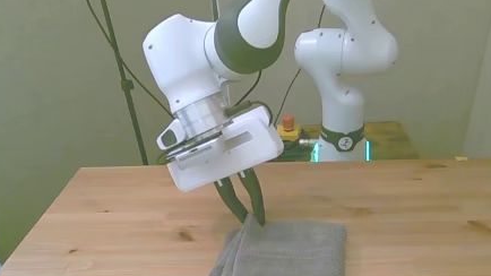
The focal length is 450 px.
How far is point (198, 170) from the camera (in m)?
0.732
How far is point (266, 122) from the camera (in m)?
0.678
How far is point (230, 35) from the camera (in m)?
0.605
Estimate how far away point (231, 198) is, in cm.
74.0
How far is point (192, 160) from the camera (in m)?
0.731
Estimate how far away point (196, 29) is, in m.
0.683
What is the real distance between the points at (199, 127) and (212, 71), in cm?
9.3
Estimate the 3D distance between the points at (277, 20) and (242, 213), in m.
0.310
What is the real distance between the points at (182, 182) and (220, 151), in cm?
9.5
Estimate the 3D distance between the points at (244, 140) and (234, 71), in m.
0.103
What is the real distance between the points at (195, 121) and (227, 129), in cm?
5.1
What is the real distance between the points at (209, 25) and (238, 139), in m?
0.184
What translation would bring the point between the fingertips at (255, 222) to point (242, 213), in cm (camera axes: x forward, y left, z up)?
0.0, 2.1, 1.5
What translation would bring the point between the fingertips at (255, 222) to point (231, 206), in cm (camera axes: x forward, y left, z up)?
-1.0, 3.9, 2.7
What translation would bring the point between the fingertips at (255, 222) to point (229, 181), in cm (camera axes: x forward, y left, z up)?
-0.8, 4.3, 6.9
